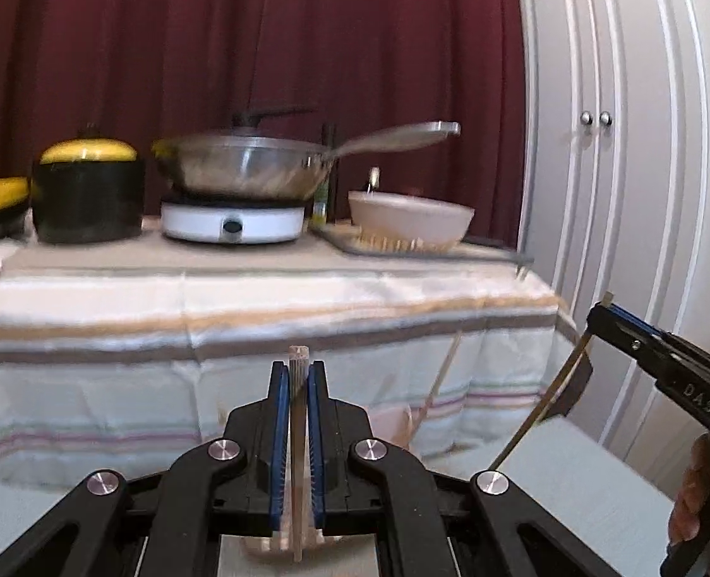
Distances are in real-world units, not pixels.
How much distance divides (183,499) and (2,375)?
1.772ft

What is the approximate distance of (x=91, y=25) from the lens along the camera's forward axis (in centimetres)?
64.5

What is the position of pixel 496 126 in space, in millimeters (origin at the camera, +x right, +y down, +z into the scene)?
(405, -441, 967)

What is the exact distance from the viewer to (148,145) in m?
0.82

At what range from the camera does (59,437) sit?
414 millimetres

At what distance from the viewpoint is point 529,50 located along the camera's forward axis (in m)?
1.03

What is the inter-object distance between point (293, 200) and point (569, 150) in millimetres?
867

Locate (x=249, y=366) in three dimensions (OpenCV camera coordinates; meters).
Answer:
(-0.136, 0.102, 0.487)

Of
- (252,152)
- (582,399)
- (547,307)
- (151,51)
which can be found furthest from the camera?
(582,399)

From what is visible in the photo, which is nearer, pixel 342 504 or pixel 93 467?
pixel 342 504

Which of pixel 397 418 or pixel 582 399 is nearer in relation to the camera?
pixel 397 418

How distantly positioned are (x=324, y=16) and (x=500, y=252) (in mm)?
744

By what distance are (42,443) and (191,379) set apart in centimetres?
27.7

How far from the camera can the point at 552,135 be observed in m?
1.03

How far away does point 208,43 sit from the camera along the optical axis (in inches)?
31.74

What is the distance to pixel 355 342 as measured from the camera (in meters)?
0.53

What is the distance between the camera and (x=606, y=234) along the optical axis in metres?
0.89

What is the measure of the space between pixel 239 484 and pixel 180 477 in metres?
0.01

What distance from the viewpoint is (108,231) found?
54.7 cm

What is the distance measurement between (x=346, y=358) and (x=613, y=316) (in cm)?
38.2

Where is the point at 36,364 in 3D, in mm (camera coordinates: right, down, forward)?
(-412, 106, 378)

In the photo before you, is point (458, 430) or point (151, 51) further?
point (151, 51)

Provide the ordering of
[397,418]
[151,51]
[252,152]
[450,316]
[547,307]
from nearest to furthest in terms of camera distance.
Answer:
1. [397,418]
2. [252,152]
3. [450,316]
4. [547,307]
5. [151,51]
